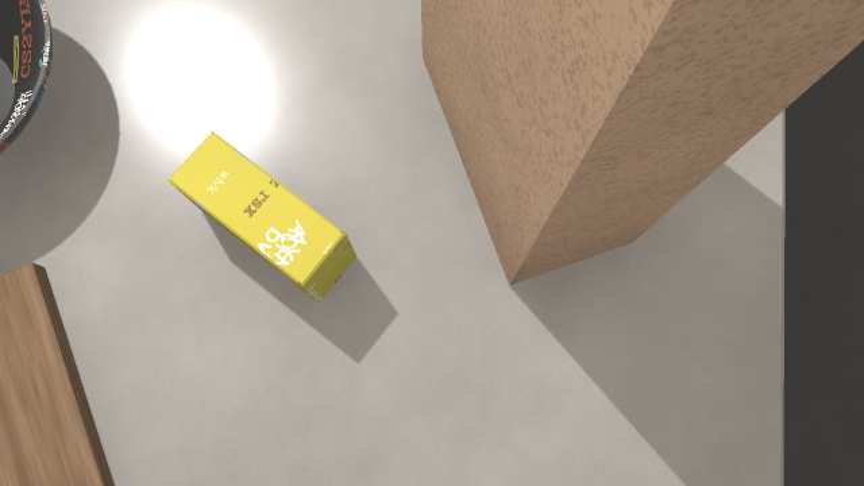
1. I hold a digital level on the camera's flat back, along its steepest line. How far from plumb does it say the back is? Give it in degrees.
77
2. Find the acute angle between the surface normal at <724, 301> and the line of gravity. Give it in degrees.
0
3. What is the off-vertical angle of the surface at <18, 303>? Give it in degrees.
90
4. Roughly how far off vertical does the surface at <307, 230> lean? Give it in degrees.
90
